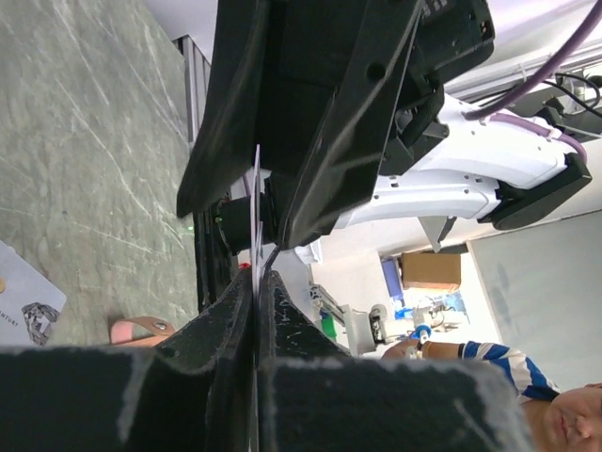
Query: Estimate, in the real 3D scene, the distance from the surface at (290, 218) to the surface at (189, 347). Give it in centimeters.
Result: 8.0 centimeters
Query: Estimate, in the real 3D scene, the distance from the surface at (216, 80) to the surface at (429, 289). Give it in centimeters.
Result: 256.8 centimeters
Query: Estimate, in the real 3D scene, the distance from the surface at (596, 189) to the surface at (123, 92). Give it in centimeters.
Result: 259.1 centimeters
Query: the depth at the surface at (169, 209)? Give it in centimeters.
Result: 40.0 centimeters
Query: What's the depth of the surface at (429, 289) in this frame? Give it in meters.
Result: 2.561 meters
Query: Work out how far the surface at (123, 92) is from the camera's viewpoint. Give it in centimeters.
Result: 37.0 centimeters
